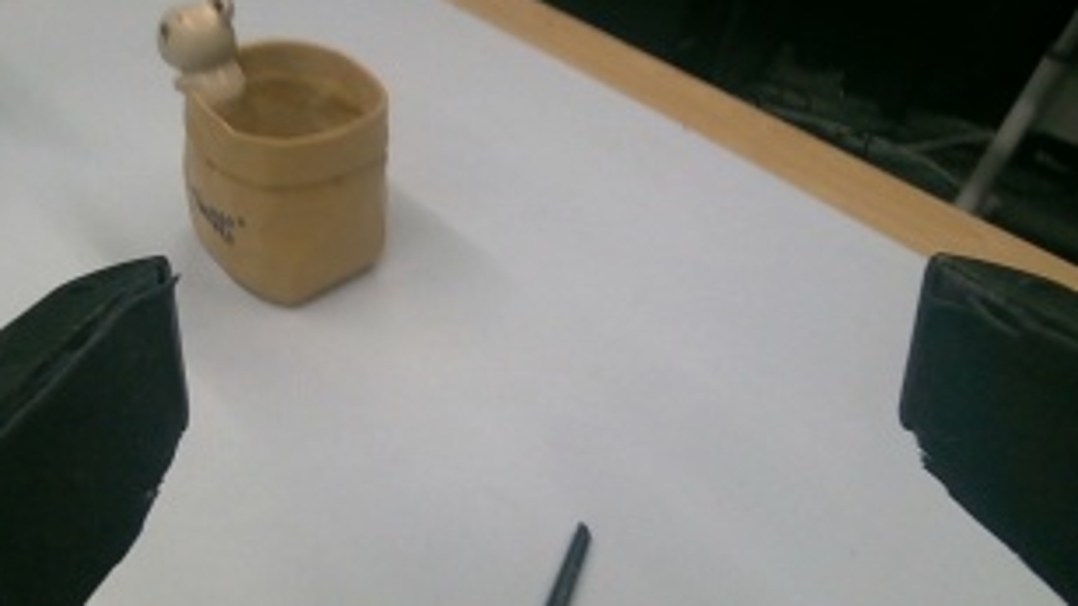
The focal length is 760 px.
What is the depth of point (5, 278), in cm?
29.4
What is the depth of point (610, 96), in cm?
46.2
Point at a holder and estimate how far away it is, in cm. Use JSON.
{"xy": [288, 166], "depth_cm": 25.7}
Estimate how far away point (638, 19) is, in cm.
165.2
